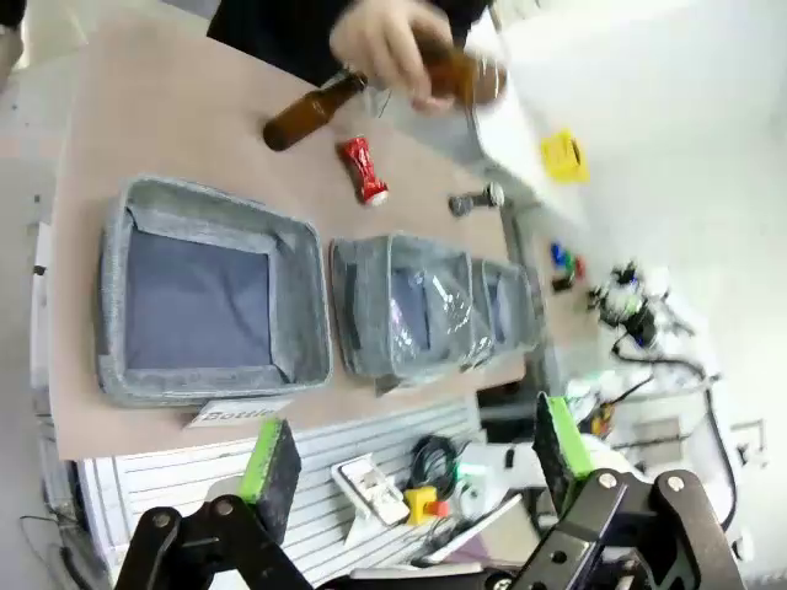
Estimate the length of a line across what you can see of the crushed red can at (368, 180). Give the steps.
Actual size ≈ 12.7 cm
Opposite edges: (350, 140), (378, 203)
Size in the image = sqrt((378 - 350)^2 + (203 - 140)^2) = 69 px
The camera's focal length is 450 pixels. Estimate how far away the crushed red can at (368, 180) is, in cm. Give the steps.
Depth = focal length * actual size / size in the image = 450 * 12.7 / 69 = 82.8 cm
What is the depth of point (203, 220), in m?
0.516
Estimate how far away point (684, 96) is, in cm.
218.8
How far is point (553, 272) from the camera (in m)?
2.270
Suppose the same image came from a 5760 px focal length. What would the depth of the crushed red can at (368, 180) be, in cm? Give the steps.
Depth = focal length * actual size / size in the image = 5760 * 12.7 / 69 = 1060.2 cm
